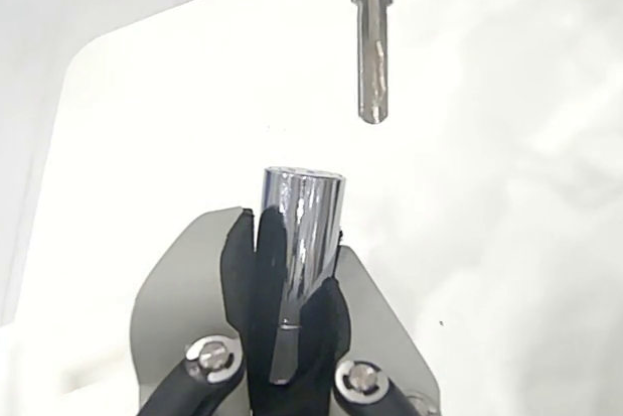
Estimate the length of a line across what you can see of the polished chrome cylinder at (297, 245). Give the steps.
Actual span: about 4.8 cm
Opposite edges: (287, 382), (304, 170)
Span in pixels = sqrt((304 - 287)^2 + (382 - 170)^2) = 213 px
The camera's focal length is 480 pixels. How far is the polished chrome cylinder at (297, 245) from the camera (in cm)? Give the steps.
Distance = focal length * actual span / span in pixels = 480 * 4.8 / 213 = 10.8 cm
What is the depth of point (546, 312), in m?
0.303
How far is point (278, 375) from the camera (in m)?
0.111
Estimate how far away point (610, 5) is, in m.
0.389
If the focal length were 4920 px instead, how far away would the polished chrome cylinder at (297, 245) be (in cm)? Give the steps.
Distance = focal length * actual span / span in pixels = 4920 * 4.8 / 213 = 110.9 cm
